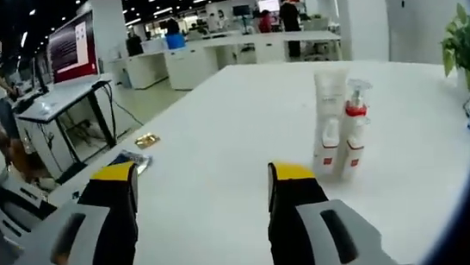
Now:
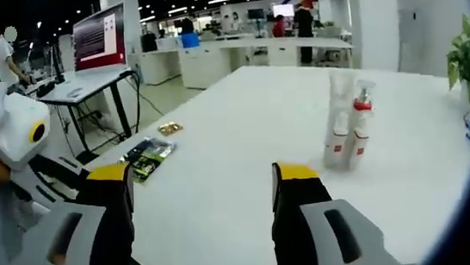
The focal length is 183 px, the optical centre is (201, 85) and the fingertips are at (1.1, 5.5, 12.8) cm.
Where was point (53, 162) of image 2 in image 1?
[16, 194]
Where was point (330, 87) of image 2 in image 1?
[317, 90]
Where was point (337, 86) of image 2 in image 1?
[324, 89]
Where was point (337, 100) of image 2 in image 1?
[324, 106]
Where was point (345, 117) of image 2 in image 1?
[335, 125]
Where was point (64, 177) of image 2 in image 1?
[30, 208]
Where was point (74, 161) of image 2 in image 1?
[37, 191]
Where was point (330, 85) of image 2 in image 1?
[316, 88]
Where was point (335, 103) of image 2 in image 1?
[322, 109]
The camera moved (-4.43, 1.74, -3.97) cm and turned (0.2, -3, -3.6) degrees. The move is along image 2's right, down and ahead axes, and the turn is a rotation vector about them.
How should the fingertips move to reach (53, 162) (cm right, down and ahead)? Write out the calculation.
Match in image 1: (16, 194)
Lens distortion: too large to triangulate
Depth: about 14.7 cm
Right of the camera: about -17.4 cm
Down from the camera: about 9.1 cm
From the fingertips = (right, down, depth) - fingertips = (-17.4, 9.1, 14.7) - (1.1, 5.5, 12.8) = (-18.5, 3.6, 1.9) cm
Between the fingers? no
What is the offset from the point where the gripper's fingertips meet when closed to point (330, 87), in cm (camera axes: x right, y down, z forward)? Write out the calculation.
Match in image 1: (317, 90)
Lens distortion: too large to triangulate
Depth: about 26.1 cm
Right of the camera: about 22.8 cm
Down from the camera: about 0.4 cm
From the fingertips = (right, down, depth) - fingertips = (22.8, 0.4, 26.1) - (1.1, 5.5, 12.8) = (21.7, -5.1, 13.3) cm
Between the fingers? no
